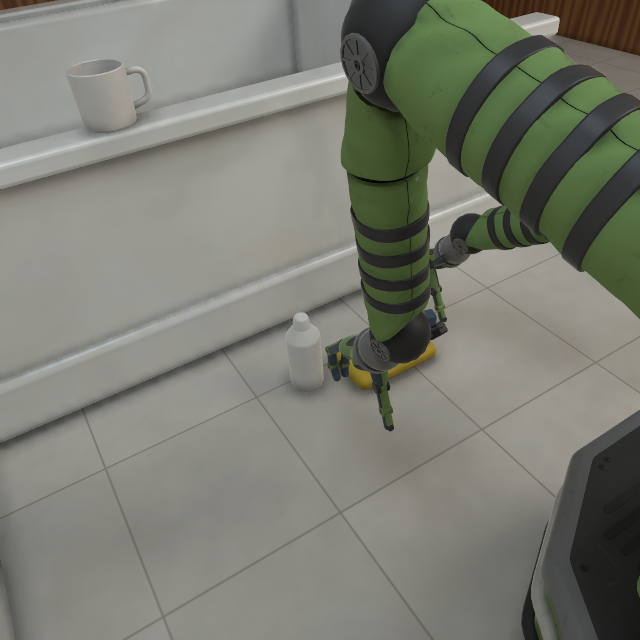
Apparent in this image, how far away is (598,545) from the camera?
660 millimetres

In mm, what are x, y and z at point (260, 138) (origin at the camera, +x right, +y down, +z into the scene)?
(-114, -347, 1119)

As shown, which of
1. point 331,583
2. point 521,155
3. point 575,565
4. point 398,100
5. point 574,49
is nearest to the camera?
point 521,155

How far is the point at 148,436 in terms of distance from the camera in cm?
115.6

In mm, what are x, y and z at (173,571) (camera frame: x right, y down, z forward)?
(-235, 403, 939)

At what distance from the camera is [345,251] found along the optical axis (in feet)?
4.514

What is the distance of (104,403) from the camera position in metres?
1.232

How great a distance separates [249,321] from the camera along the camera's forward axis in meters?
1.326

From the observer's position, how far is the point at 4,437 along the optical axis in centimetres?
115.0

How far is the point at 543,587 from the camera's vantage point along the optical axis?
71.0 cm

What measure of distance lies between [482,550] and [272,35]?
6.196 ft

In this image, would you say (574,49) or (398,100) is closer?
(398,100)

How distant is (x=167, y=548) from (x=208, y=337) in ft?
1.526

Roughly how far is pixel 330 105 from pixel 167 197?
0.371 m

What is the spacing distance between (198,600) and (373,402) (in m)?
0.489

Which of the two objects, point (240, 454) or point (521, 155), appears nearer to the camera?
point (521, 155)

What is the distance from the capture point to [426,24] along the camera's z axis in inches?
15.55

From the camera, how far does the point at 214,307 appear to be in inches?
49.38

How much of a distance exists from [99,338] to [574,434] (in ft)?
3.069

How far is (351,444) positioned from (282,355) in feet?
0.959

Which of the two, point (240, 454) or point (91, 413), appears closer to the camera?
point (240, 454)

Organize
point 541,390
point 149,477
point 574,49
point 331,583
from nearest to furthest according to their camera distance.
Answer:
1. point 331,583
2. point 149,477
3. point 541,390
4. point 574,49

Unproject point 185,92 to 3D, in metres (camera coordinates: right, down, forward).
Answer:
(-0.475, -0.804, 2.070)
